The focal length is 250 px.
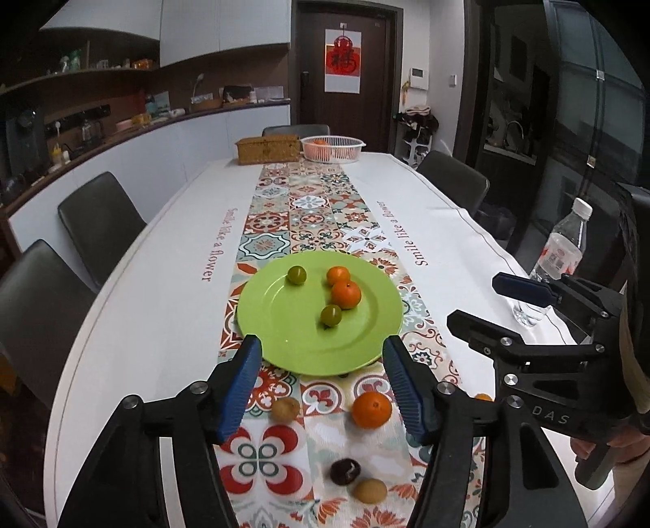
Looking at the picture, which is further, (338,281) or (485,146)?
(485,146)

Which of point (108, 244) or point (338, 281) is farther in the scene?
point (108, 244)

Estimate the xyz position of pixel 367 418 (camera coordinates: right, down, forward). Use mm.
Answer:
(42, 133, 202)

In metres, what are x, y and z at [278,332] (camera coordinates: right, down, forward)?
(-0.054, 0.070, 0.303)

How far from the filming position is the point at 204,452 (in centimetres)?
5.0

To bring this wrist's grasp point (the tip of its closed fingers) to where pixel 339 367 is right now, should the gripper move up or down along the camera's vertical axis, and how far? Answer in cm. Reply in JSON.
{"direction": "down", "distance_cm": 6.3}

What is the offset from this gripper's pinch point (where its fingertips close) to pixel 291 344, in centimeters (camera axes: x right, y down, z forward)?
(-3.6, 4.7, 15.8)

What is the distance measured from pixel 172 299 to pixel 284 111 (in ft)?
5.73

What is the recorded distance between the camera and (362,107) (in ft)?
6.42

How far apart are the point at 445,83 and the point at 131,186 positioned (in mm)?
2346

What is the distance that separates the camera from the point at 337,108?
1.95 m

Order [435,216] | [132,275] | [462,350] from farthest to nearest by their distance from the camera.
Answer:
[435,216]
[132,275]
[462,350]

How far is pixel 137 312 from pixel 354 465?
1.238ft

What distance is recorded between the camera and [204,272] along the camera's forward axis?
40.1 centimetres

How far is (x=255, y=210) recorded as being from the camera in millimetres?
579

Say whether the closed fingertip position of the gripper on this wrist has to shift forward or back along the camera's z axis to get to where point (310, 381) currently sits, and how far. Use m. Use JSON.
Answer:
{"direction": "forward", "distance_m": 0.130}

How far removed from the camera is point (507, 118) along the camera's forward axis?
1749mm

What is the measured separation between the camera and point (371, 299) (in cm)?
34.5

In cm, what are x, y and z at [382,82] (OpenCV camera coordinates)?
(57.1, -183.3, 178.9)

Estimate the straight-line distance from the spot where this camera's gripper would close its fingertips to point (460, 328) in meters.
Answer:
0.09

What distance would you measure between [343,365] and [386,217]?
1.319 feet

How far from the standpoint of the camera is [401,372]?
96 mm

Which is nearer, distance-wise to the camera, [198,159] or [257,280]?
[257,280]

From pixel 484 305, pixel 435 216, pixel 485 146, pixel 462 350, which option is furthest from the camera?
pixel 485 146

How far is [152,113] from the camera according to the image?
145.8cm

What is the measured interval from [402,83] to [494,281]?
2354 millimetres

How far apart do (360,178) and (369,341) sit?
0.63 meters
